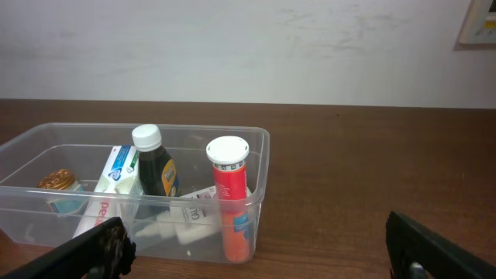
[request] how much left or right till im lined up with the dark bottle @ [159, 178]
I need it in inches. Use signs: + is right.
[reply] -4.2
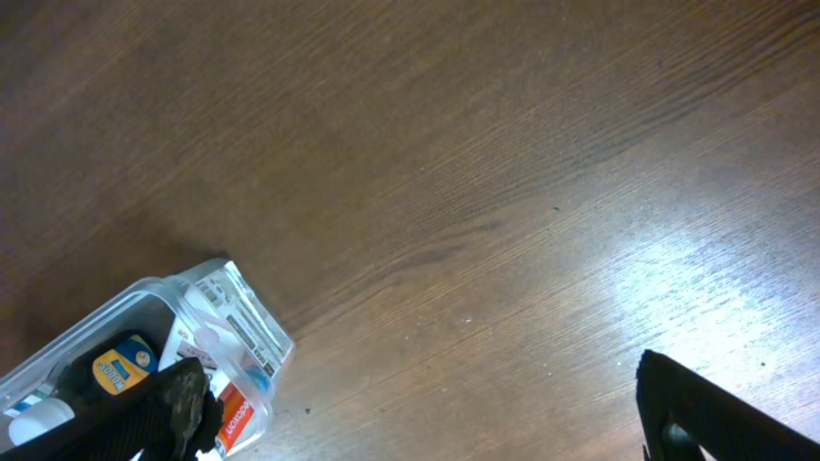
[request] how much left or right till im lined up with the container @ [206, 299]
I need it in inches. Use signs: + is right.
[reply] -5.7
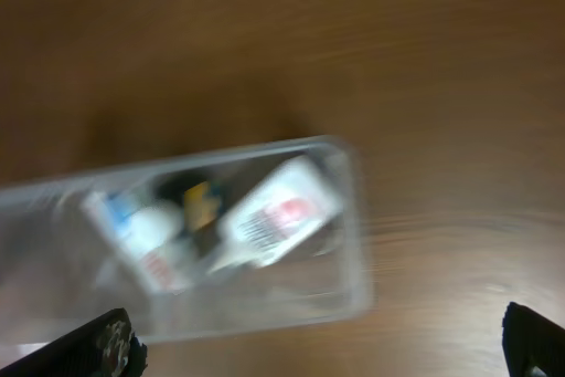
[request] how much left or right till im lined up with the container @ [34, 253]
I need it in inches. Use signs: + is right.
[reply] -11.5
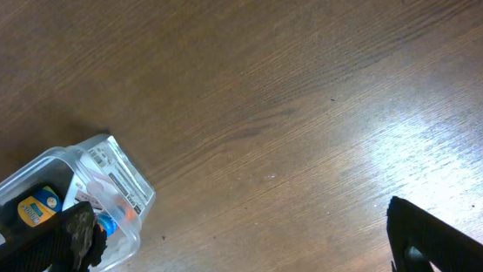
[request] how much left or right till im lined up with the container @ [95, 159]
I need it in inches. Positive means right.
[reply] -5.7
